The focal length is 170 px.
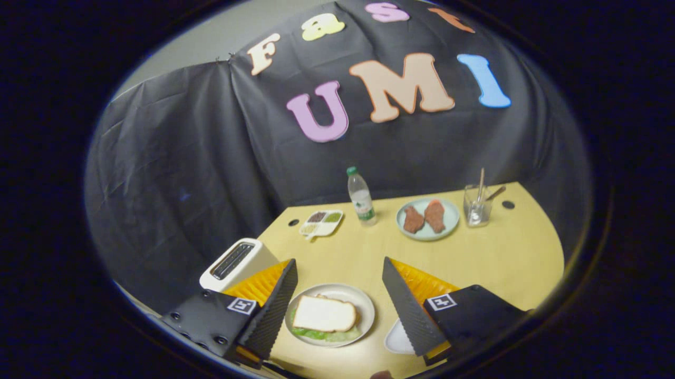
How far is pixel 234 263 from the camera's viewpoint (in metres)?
0.325

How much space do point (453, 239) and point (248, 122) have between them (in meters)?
1.132

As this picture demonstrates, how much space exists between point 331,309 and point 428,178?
25.06 inches

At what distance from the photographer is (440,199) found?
536 mm

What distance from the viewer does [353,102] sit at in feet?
1.919

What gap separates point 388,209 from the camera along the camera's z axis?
0.640m

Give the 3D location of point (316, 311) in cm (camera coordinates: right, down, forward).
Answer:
(-5.4, 27.6, 28.1)

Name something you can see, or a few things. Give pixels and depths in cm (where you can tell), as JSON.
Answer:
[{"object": "white tray", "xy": [397, 339]}, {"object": "small divided dish", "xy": [321, 222], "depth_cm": 66.5}, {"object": "white round plate", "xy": [364, 311], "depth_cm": 27.7}, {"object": "clear water bottle", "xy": [361, 197]}, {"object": "white toaster", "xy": [238, 263], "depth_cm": 32.3}]

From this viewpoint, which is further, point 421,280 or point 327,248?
point 327,248

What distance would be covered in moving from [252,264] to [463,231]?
565 millimetres

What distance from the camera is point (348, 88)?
0.553 meters

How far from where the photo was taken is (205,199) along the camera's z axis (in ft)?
2.350

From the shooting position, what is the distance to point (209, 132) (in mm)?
687

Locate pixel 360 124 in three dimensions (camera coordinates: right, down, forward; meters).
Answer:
(0.074, -0.326, 0.628)

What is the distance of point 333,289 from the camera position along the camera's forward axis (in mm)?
348

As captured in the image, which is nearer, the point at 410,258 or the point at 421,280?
the point at 421,280

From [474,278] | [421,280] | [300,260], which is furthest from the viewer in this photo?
[300,260]

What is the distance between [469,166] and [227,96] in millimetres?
1337
